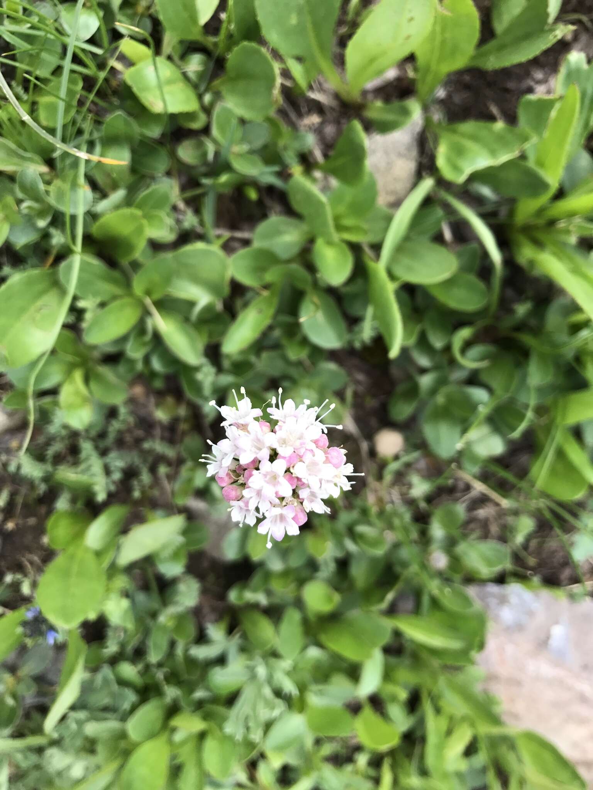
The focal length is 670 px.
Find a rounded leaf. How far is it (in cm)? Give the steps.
Position in the image: (72, 587)
Edges: (57, 624), (87, 547)
Span in pixels = √((87 - 57)² + (624 - 547)²) = 83 px
Real span ≈ 2.6 cm
Distance from the camera = focal length × real span / span in pixels = 670 × 2.6 / 83 = 21.0 cm
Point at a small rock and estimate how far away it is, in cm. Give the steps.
Position in the image: (395, 162)
Edges: (386, 205), (415, 118)
Span in pixels = √((415 - 386)² + (205 - 118)²) = 92 px
Real span ≈ 3.2 cm
Distance from the camera = focal length × real span / span in pixels = 670 × 3.2 / 92 = 23.3 cm
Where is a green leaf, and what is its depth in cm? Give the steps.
Position in the image: (553, 150)
Edges: (522, 221), (576, 87)
Span in pixels = √((576 - 522)² + (221 - 87)²) = 144 px
Real span ≈ 4.5 cm
Distance from the camera = focal length × real span / span in pixels = 670 × 4.5 / 144 = 20.9 cm
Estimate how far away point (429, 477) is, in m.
0.272
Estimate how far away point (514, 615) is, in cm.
28.7
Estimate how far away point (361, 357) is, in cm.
25.8
